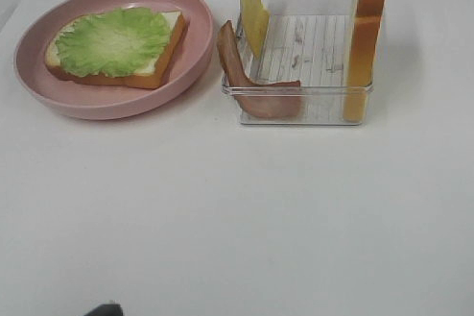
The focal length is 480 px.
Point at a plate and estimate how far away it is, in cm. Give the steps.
Location: (74, 100)
Edges: (14, 56), (210, 56)
Size in the image = 210 − 14 = 196 px
Real size ≈ 19.5 cm
Depth = focal length × real size / size in the image = 480 × 19.5 / 196 = 47.8 cm
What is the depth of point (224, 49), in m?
0.407
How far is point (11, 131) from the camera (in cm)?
46.8
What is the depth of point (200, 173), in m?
0.423
